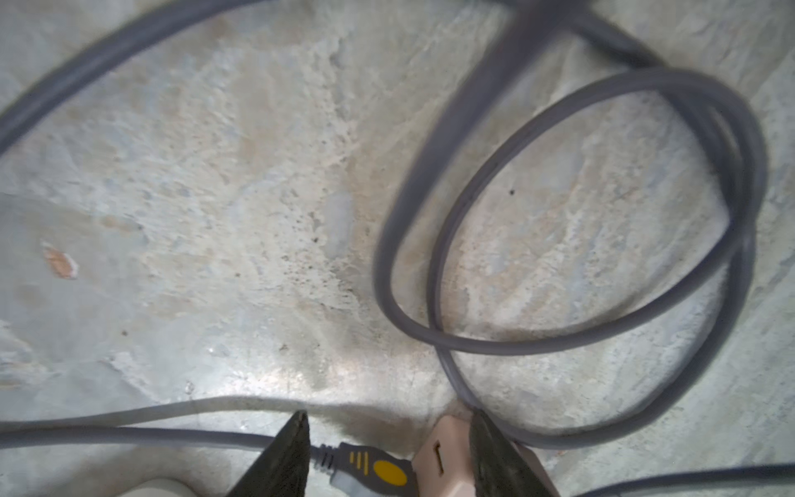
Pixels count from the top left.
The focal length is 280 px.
Moving right, would the pink adapter seen at (448, 464) be retreating from the gripper? Format: JSON
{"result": true}
Looking at the photo, should the gripper move up or down to increase its distance from the pink adapter seen at (448, 464)? Format: JSON
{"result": "up"}
To move the pink adapter seen at (448, 464) onto the spot where the yellow-marked USB plug seen at (377, 469) is, which way and how far in camera left/right, up/down and forward/back? [centimeters] Use signs: + is right and up and forward. Format: JSON
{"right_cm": -2.4, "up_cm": -0.6, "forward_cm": 0.6}
